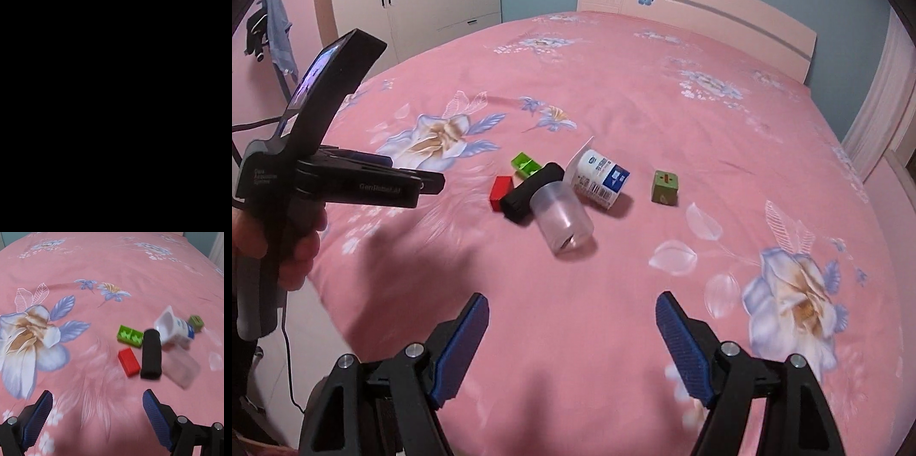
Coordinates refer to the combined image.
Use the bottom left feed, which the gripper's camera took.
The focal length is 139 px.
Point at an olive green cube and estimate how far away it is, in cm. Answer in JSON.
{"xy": [196, 322], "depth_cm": 24.4}
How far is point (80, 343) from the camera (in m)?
0.233
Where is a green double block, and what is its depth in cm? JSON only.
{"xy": [130, 336], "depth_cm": 23.1}
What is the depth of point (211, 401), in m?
0.177
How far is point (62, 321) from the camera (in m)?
0.258
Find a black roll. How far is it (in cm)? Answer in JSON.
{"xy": [151, 354], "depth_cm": 20.1}
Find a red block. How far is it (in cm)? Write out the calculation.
Position in the image: (128, 361)
Opposite edges: (122, 349), (135, 375)
Apparent span = sqrt((135 - 122)**2 + (375 - 349)**2) = 29 px
Real span ~ 4.4 cm
Distance = focal length * real span / apparent span = 139 * 4.4 / 29 = 21.1 cm
